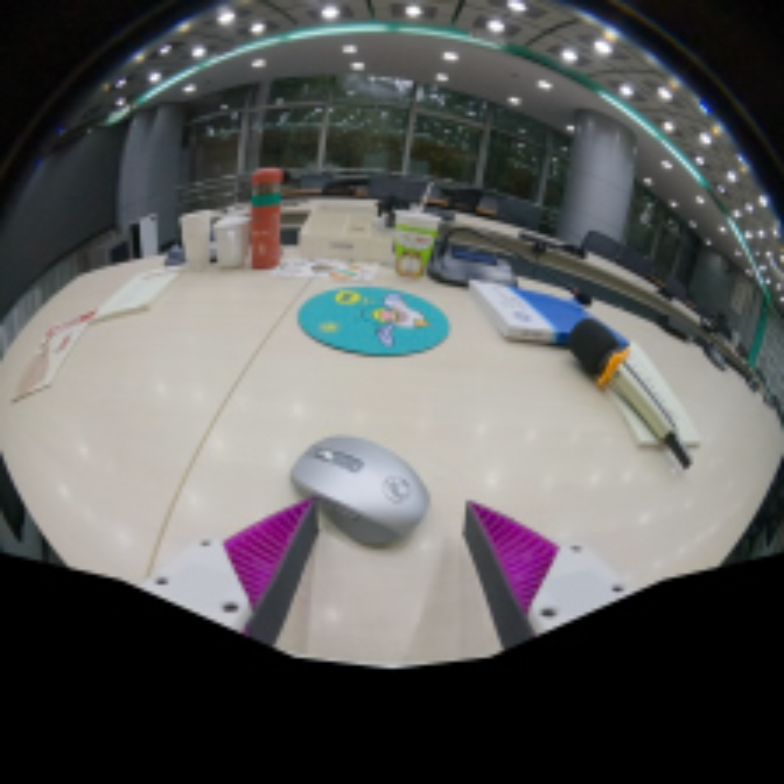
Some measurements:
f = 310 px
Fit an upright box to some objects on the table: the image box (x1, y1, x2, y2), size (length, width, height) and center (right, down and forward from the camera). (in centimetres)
silver computer mouse: [290, 438, 430, 546]; [8.4, 5.8, 3.2]; [-1.9, 6.8, 19.8] cm

